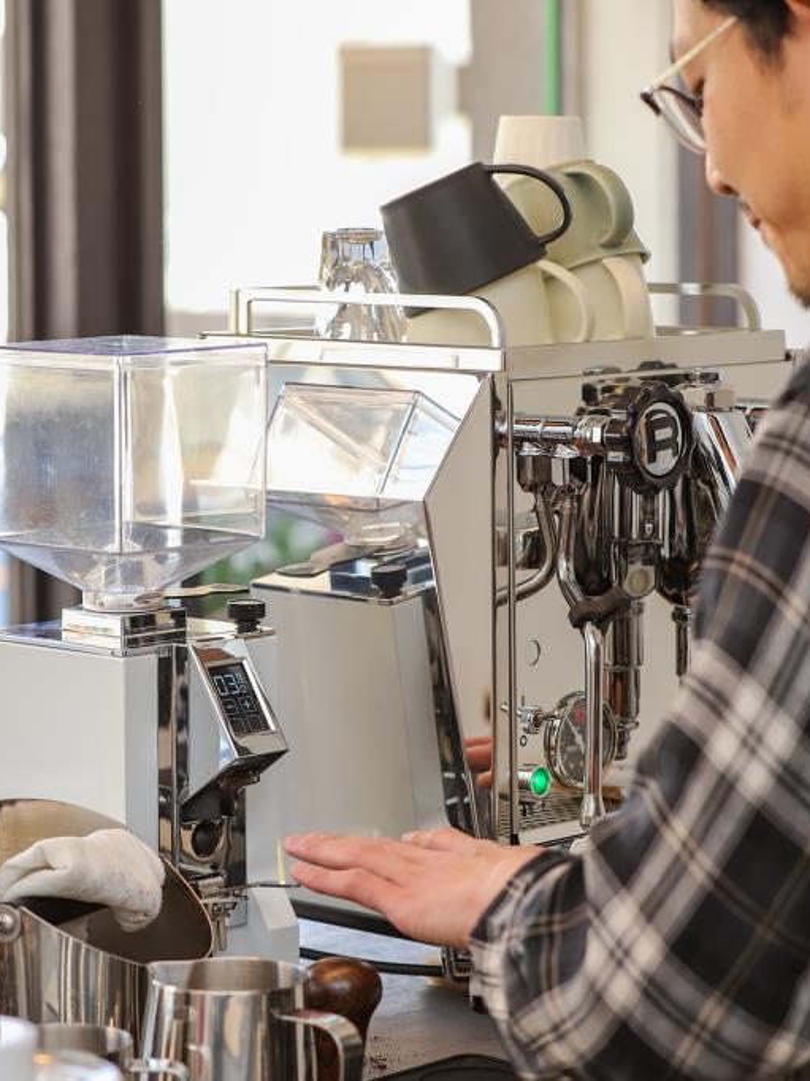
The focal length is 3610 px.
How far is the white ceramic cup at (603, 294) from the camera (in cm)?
216.4
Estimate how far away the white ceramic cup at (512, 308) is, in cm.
210.2
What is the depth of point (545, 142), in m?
2.254
